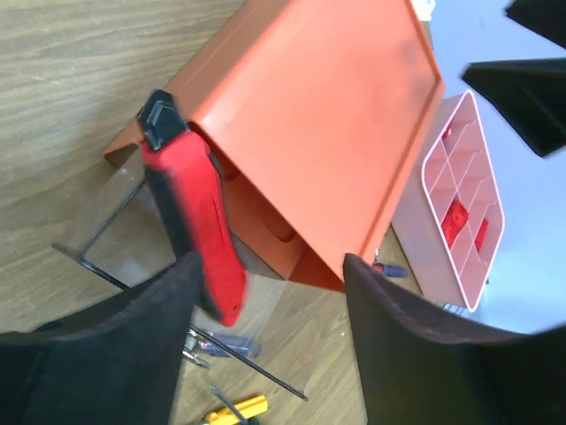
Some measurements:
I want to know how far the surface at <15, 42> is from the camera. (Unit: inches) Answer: Roughly 8.9 in.
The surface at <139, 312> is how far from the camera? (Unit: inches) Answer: Roughly 3.3 in.
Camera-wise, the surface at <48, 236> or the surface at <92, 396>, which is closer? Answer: The surface at <92, 396>.
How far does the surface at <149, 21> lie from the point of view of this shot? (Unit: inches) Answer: Roughly 11.2 in.
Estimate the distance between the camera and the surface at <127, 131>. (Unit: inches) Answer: Roughly 10.1 in.
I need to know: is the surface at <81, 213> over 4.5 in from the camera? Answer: Yes.
